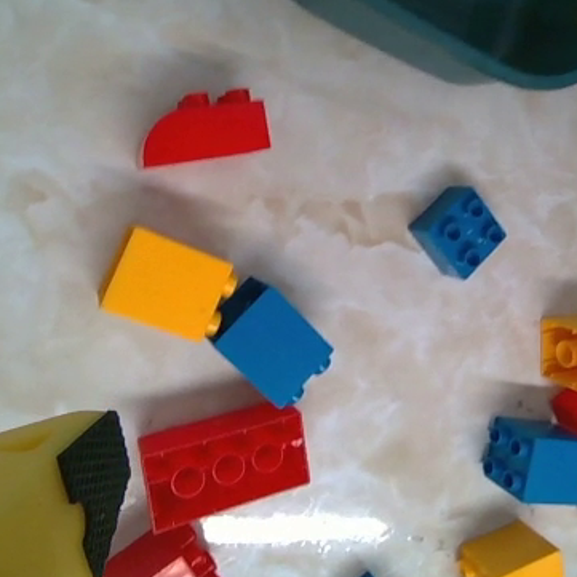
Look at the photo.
Prompt: How much do the fingers need to go left or right to get in line with the blue lego seen at [459, 230]?
Response: The horizontal offset in the image from the tool tip to the blue lego seen at [459, 230] is 4.7 cm right.

Prompt: How much do the fingers need to go left or right to get in line with the red lego seen at [206, 467]?
Response: The horizontal offset in the image from the tool tip to the red lego seen at [206, 467] is 5.7 cm left.

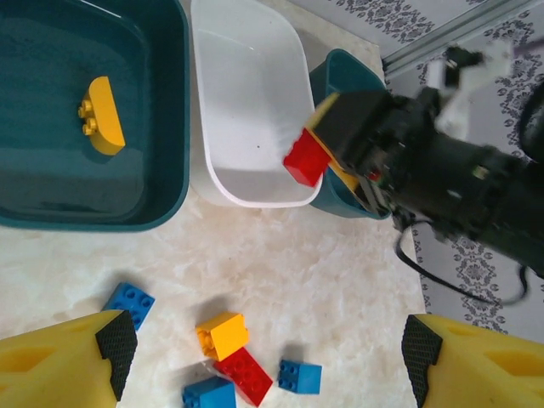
Prompt: How much do the fingers need to go left or right to get in line with the blue lego seen at [129, 297]?
Response: The horizontal offset in the image from the tool tip to the blue lego seen at [129, 297] is 12.1 cm left.

Prompt: How much do the fingers need to go left or right to get in line with the red lego seen at [240, 367]?
Response: The horizontal offset in the image from the tool tip to the red lego seen at [240, 367] is 2.9 cm left.

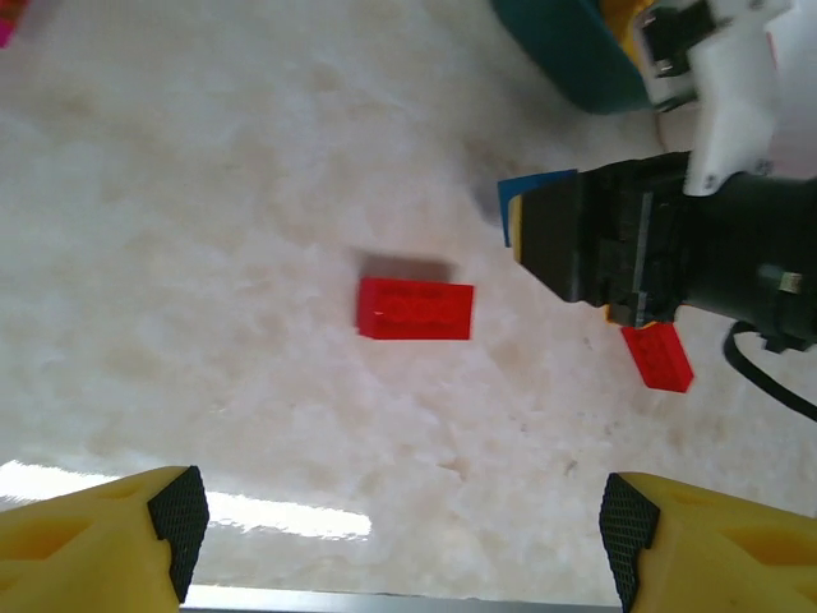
Prompt: How much do the fingers need to go left or right to get in line with the red lego seen at [398, 309]?
Response: The horizontal offset in the image from the tool tip to the red lego seen at [398, 309] is 0.3 cm left.

